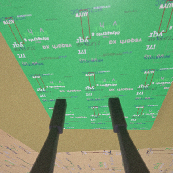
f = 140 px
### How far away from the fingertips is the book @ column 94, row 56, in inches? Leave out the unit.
1.8

